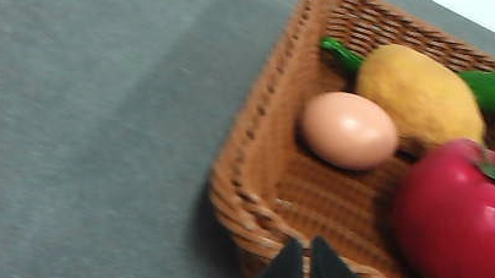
Prompt: How far should the jaws open to grab the egg? Give it in meters.
Response: 0.043 metres

Prompt: whats closer to the camera the egg or the glossy red tomato
Response: the glossy red tomato

Prompt: What's the distance from my viewpoint to the brown wicker basket? Give it in meters.
Response: 0.290 metres

Prompt: What distance is the orange-yellow fruit from the camera at? Give it in meters.
Response: 0.344 metres

Prompt: Longest side of the egg — how long? Give it in meters.
Response: 0.061 metres

